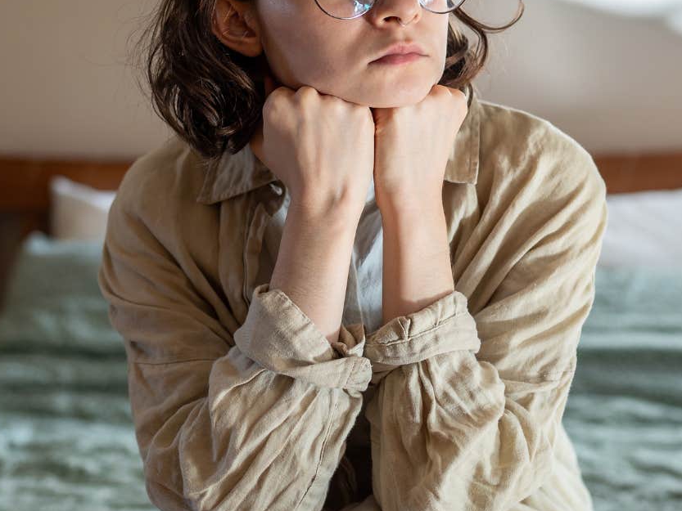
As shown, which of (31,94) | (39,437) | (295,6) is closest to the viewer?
(295,6)

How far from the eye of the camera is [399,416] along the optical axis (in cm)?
110

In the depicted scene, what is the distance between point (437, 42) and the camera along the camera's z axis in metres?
1.17

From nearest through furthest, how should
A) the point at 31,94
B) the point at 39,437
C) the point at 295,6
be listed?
the point at 295,6 < the point at 39,437 < the point at 31,94

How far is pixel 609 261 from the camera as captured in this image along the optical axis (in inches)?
103

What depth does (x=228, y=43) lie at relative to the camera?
125 centimetres

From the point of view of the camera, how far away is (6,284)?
3122 mm

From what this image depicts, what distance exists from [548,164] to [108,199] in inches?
71.2

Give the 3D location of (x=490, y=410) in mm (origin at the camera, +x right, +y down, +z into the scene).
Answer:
(121, 127, 1095)

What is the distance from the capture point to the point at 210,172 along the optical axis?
1.27m

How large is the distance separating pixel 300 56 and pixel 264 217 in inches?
6.6

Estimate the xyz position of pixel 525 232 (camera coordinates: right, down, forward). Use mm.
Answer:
(166, -21, 1208)

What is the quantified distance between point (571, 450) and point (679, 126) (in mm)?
1578

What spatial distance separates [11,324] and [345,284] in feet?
5.40

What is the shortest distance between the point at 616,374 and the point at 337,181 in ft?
4.27

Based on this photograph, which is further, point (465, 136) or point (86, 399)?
point (86, 399)

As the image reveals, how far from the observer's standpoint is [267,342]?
108cm

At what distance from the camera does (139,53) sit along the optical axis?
1436 millimetres

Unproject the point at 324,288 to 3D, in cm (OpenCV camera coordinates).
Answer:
(-1, 3, 110)

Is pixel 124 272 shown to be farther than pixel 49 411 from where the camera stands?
No

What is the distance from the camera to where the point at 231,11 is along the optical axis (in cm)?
123

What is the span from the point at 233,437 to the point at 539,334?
0.28 meters
